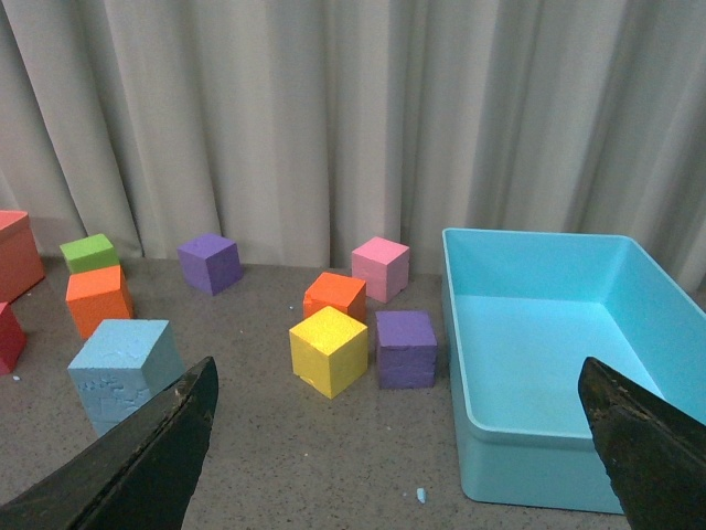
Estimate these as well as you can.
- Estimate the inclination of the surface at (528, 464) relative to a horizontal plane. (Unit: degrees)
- 84 deg
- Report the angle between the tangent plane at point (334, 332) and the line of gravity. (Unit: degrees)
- 89 deg
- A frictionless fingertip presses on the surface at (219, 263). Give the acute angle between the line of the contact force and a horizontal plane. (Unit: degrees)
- 2 deg
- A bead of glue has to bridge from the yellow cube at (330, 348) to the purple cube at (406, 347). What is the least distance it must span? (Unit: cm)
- 1.0 cm
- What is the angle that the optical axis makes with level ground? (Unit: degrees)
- 30 deg
